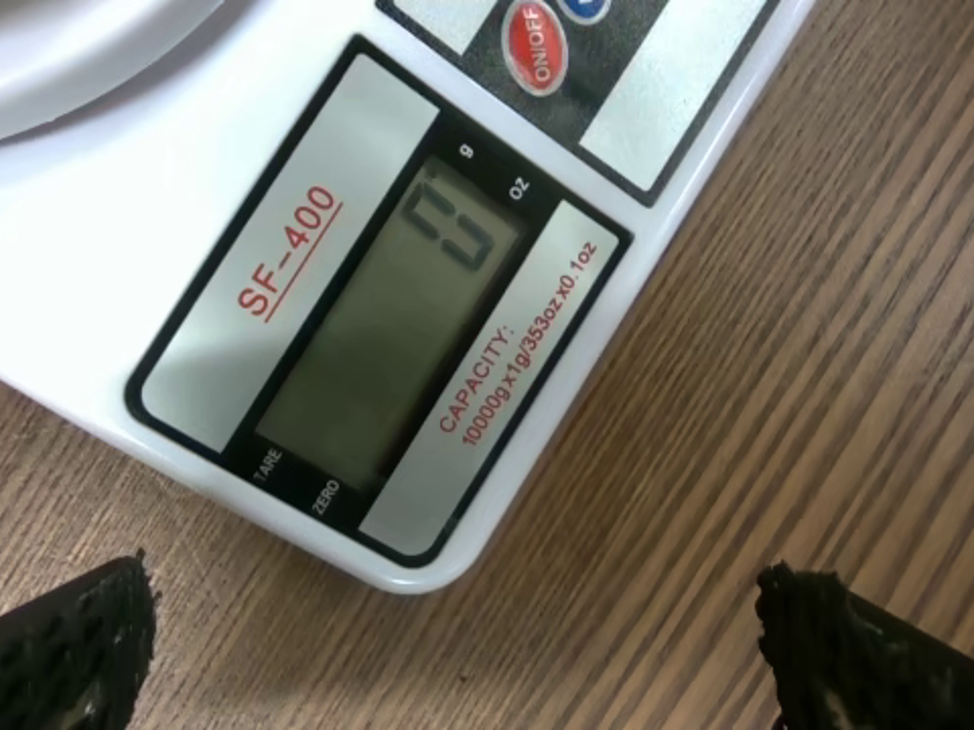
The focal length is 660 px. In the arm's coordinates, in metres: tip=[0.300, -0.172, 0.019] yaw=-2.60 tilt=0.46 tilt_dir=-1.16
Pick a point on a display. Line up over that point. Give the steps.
Display: pixel (380, 353)
Going straight down, the gripper lands at: (463, 566)
Error right in the picture ≈ -0.013 m
Error up in the picture ≈ 0.036 m
Picture right, in the arm's axes = (cos(yaw), sin(yaw)) = (cos(-2.60), sin(-2.60)) = (-0.857, -0.516)
Picture up, in the arm's axes = (-sin(yaw), cos(yaw)) = (0.516, -0.857)
Move = error right × picture right + error up × picture up = -0.013 × (-0.857, -0.516) + 0.036 × (0.516, -0.857) = (0.030, -0.024) m
Target = tip + move = (0.300, -0.172) + (0.030, -0.024) = (0.330, -0.196) m
Distance to move = √(0.030² + (-0.024)²) = 0.038 m
Lined up already (within 0.02 m)? 0.038 ≥ 0.02, so no
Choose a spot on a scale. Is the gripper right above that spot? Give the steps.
Scale: pixel (299, 264)
Going straight down, the gripper lands at: (463, 566)
Error right in the picture ≈ -0.026 m
Error up in the picture ≈ 0.050 m
Picture right, in the arm's axes = (cos(yaw), sin(yaw)) = (cos(-2.60), sin(-2.60)) = (-0.857, -0.516)
Picture up, in the arm's axes = (-sin(yaw), cos(yaw)) = (0.516, -0.857)
Move = error right × picture right + error up × picture up = -0.026 × (-0.857, -0.516) + 0.050 × (0.516, -0.857) = (0.048, -0.029) m
Target = tip + move = (0.300, -0.172) + (0.048, -0.029) = (0.348, -0.201) m
Distance to move = √(0.048² + (-0.029)²) = 0.056 m
Lined up (within 0.02 m)? 0.056 ≥ 0.02, so no
